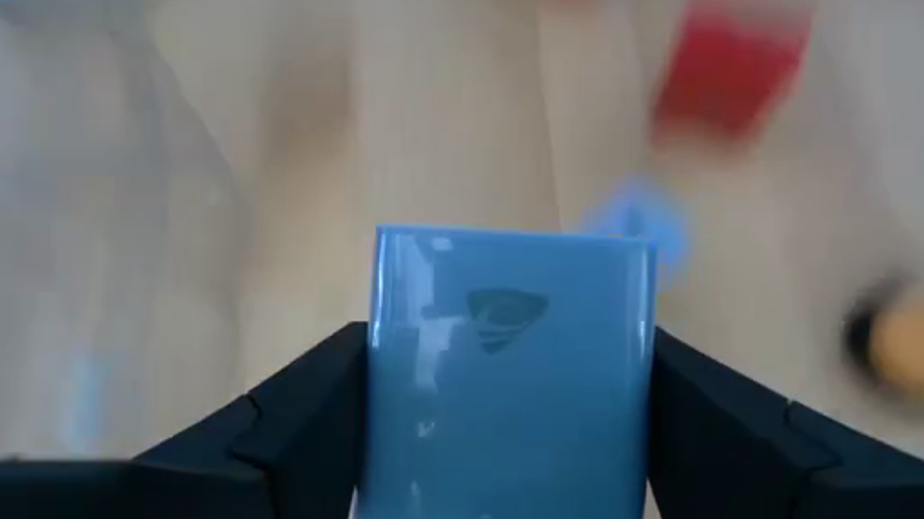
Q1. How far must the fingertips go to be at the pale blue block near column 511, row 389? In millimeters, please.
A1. Close to 21 mm.

